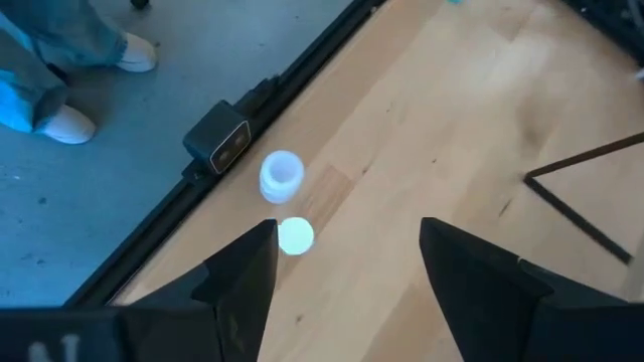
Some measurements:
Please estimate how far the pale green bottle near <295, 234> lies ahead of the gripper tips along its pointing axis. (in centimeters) Roughly 10.7 centimeters ahead of the tips.
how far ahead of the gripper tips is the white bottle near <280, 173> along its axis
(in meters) Around 0.128 meters forward.
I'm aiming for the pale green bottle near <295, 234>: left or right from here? Left.
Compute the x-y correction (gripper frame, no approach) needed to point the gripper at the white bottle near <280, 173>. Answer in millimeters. The in-plane displacement from the gripper axis to the white bottle near <280, 173> amounts to 41 millimeters to the left and 23 millimeters down.
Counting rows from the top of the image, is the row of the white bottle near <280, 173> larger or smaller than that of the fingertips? The row number is smaller for the white bottle near <280, 173>.
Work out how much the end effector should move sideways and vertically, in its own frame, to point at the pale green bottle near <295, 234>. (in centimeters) It's 2.9 centimeters to the left and 6.1 centimeters down.
